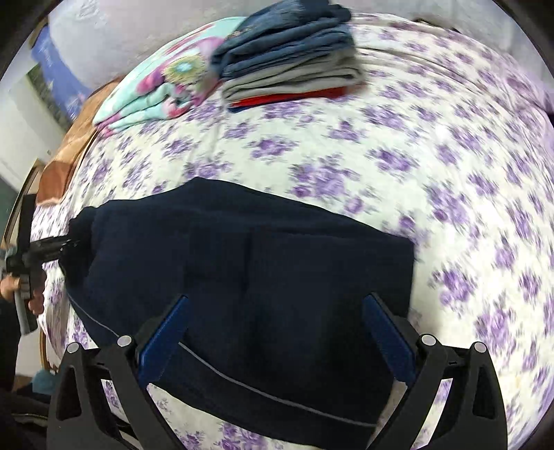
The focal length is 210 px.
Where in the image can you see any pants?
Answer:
column 262, row 262
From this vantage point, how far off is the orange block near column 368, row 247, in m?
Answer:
No orange block in view, so I can't say.
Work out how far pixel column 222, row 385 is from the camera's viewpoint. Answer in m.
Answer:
0.156 m
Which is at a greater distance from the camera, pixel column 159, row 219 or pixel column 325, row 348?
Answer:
pixel column 159, row 219
